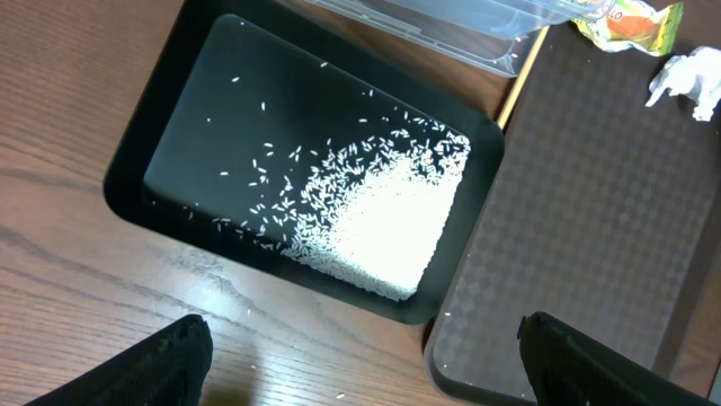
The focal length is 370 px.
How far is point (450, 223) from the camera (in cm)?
34.9
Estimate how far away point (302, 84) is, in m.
0.311
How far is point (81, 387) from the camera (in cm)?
6.3
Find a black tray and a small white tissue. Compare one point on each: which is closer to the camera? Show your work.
Black tray: pixel (153, 181), depth ~ 29.2 cm
Small white tissue: pixel (690, 77), depth ~ 38.0 cm
Compare the depths: 29.2 < 38.0
Answer: black tray
